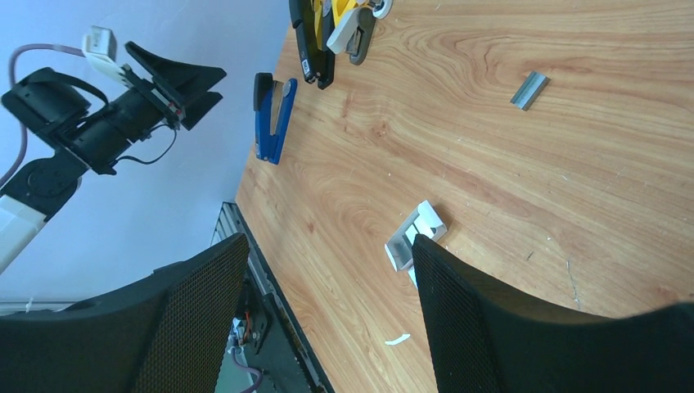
farthest of the spot at pixel 423,40 and the spot at pixel 280,182 = The spot at pixel 280,182.
3D distance between the spot at pixel 144,51 and the spot at pixel 261,144 = 218 mm.
line length the spot at pixel 265,44 to the spot at pixel 280,182 = 331 mm.
the spot at pixel 70,171 observed depth = 426 mm.
